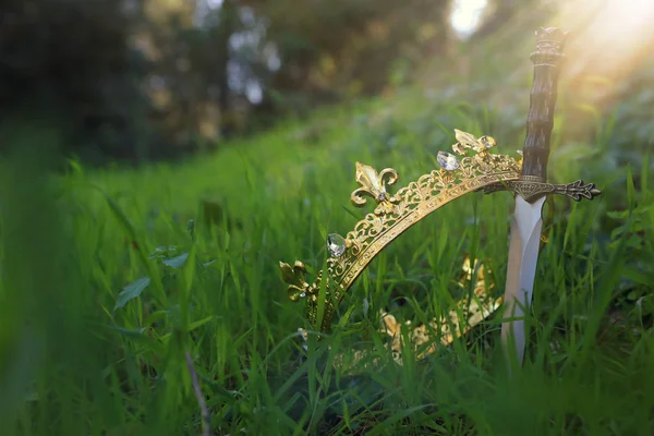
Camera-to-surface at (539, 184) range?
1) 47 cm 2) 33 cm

1

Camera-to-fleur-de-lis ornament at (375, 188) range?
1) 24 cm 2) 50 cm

2

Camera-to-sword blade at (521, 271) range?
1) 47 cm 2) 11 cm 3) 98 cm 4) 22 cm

1

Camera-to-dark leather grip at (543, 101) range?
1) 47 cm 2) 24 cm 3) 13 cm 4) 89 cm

1

